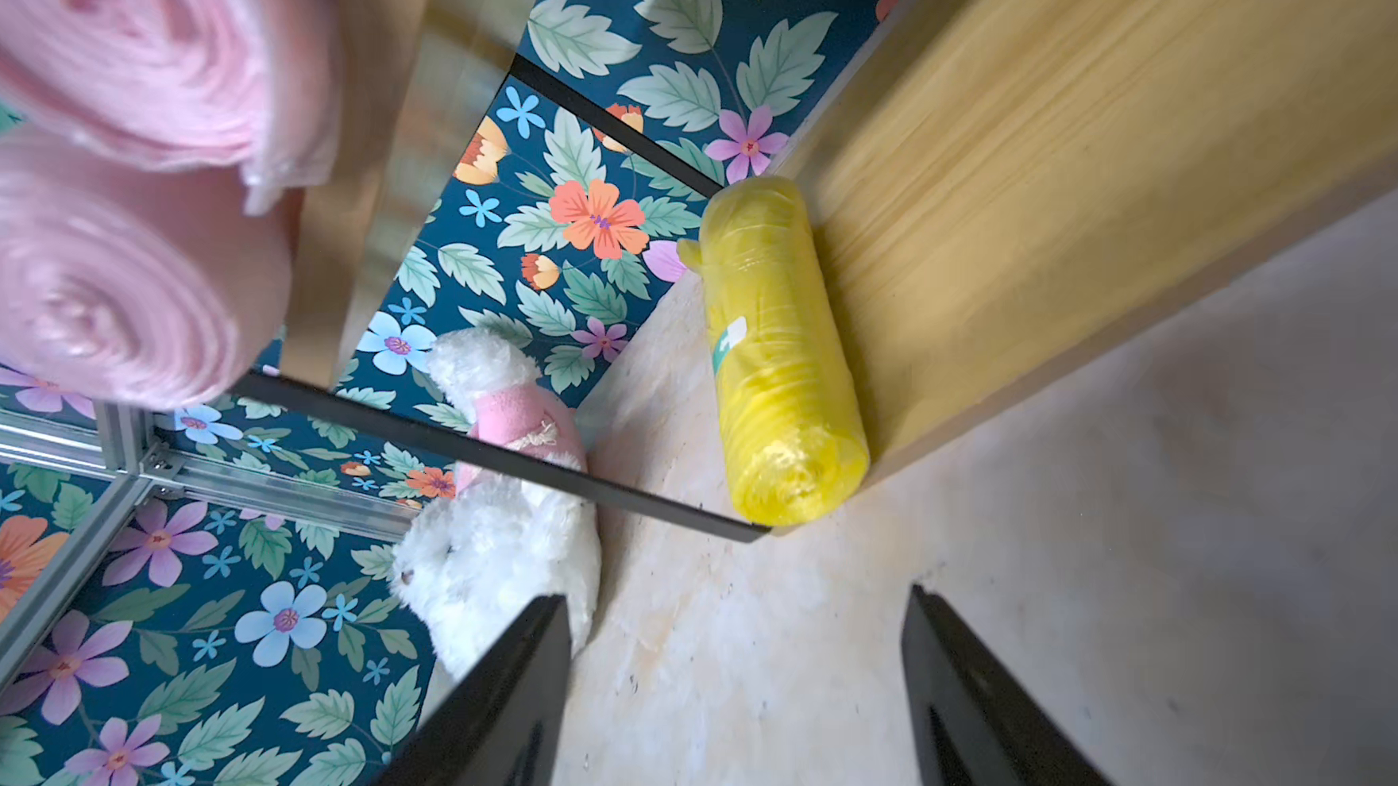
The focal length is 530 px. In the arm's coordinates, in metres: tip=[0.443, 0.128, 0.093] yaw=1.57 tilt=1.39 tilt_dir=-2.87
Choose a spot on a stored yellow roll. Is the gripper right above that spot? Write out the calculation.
Stored yellow roll: pixel (781, 367)
Going straight down, the gripper lands at: (1023, 698)
Offset right in the picture ≈ -0.015 m
Offset up in the picture ≈ 0.081 m
Picture right, in the arm's axes = (cos(yaw), sin(yaw)) = (cos(1.57), sin(1.57)) = (0.001, 1.000)
Picture up, in the arm's axes = (-sin(yaw), cos(yaw)) = (-1.000, 0.001)
Move = offset right · picture right + offset up · picture up = -0.015 · (0.001, 1.000) + 0.081 · (-1.000, 0.001) = (-0.081, -0.015) m
Goal = tip + move = (0.443, 0.128) + (-0.081, -0.015) = (0.362, 0.113) m
Length of the move = √((-0.081)² + (-0.015)²) = 0.082 m
Lined up (within 0.02 m)? 0.082 ≥ 0.02, so no
